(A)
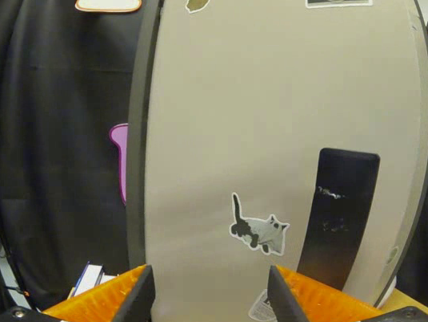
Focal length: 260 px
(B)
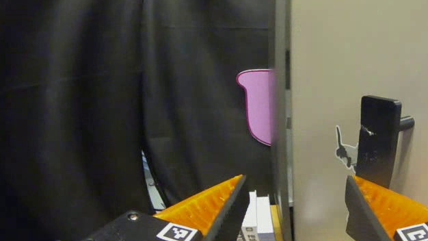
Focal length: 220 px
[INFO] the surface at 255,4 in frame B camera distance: 0.583 m
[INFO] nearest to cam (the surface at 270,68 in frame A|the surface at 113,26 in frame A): the surface at 270,68 in frame A
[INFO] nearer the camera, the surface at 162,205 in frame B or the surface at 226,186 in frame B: the surface at 226,186 in frame B
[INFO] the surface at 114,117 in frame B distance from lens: 0.561 m
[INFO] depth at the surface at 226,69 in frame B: 0.673 m
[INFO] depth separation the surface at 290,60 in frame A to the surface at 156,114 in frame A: 0.098 m
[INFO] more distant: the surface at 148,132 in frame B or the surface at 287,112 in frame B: the surface at 148,132 in frame B
